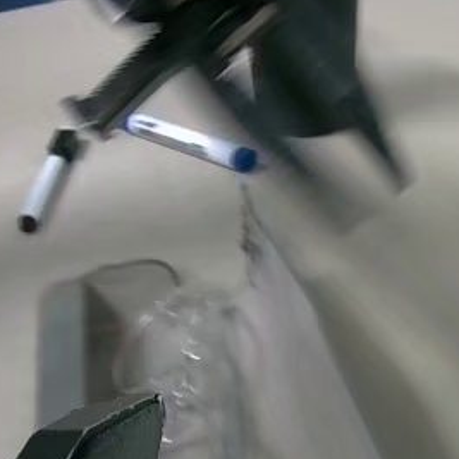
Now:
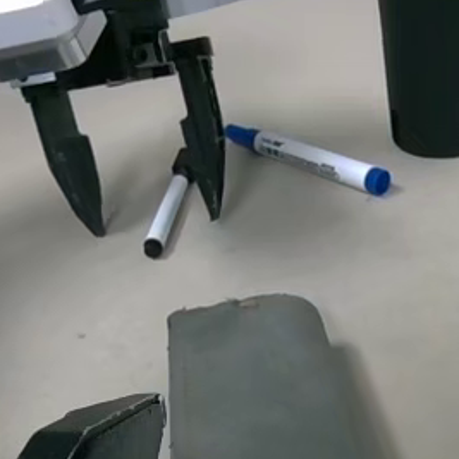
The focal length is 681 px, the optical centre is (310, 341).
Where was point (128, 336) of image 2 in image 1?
[1, 305]
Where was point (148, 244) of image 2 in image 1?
[22, 220]
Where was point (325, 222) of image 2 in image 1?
[194, 197]
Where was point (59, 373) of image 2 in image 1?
out of view
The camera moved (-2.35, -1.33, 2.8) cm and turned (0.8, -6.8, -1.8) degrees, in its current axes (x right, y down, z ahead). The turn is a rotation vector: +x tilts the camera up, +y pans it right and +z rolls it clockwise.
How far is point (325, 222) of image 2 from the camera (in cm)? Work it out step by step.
In image 1: (194, 197)
Lens distortion: small
Corrected for the turn = (194, 197) rotated by (-0.8, 6.8, 1.8) degrees = (280, 206)
Shift in x = 280 - 325 = -45 px
Pixels from centre = 280 - 310 = -30 px
Depth = (focal length * move right - pixels from centre * move ahead) / shift = (681 * (-2.35) - (-30) * 2.8) / (-45) = (-1600.35 - (-84)) / (-45) = -1516.35 / (-45) = 33.7 cm
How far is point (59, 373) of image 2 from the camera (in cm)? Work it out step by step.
In image 1: out of view, so can't triangulate
Estimated depth ≈ 27.9 cm
